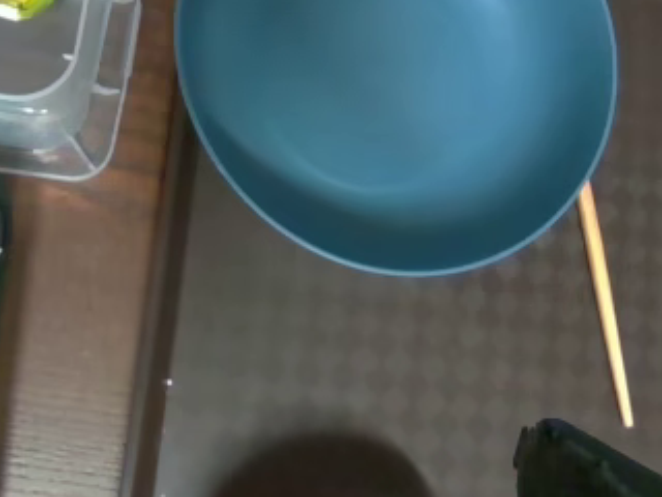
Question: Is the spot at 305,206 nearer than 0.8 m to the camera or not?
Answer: yes

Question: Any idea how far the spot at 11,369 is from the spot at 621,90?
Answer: roughly 0.343 m

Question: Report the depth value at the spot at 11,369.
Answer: roughly 0.283 m

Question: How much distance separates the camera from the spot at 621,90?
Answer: roughly 0.383 m

